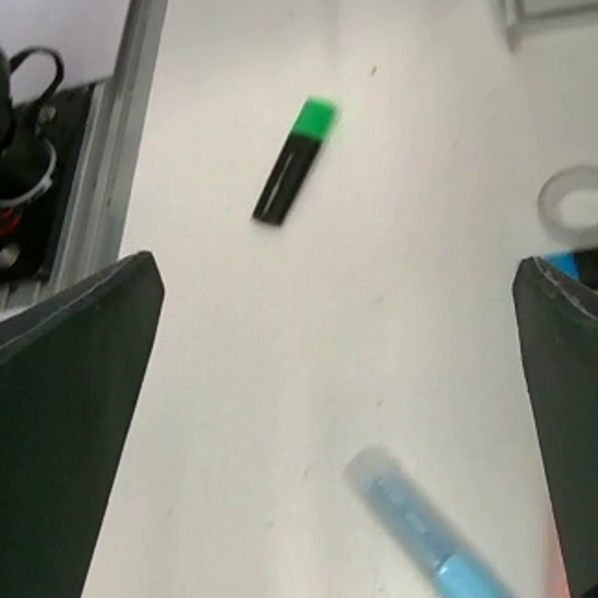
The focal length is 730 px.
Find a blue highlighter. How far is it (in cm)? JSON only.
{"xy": [467, 587], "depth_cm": 33.9}
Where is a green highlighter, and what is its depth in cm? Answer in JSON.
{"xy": [316, 119], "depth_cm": 54.5}
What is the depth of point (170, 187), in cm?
57.2
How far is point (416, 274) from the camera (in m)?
0.461
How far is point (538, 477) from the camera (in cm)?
37.3
